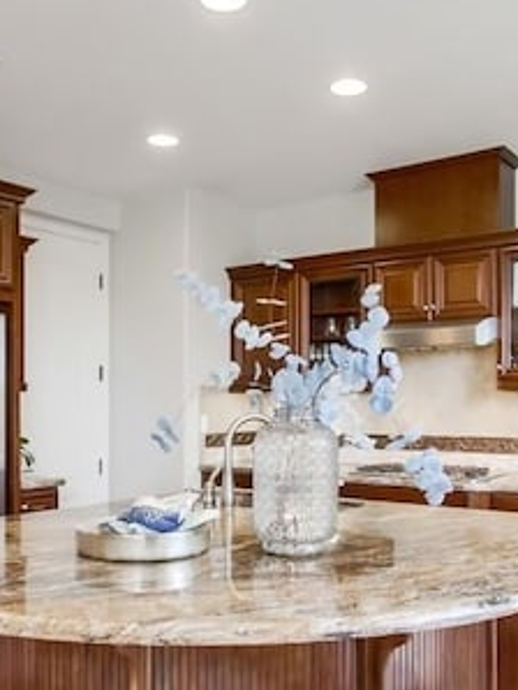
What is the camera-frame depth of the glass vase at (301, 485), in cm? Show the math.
Edge pixels: (293, 414), (293, 557)
True size across the view ~ 33.2 cm
Size in pixels = 557 - 414 = 143 px
Focal length ~ 790 px
Distance from the camera = focal length * true size / size in pixels = 790 * 33.2 / 143 = 183.4 cm
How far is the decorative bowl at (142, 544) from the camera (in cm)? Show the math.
Edge pixels: (76, 544), (209, 544)
True size across the view ~ 29.6 cm
Size in pixels = 209 - 76 = 133 px
Distance from the camera = focal length * true size / size in pixels = 790 * 29.6 / 133 = 175.8 cm
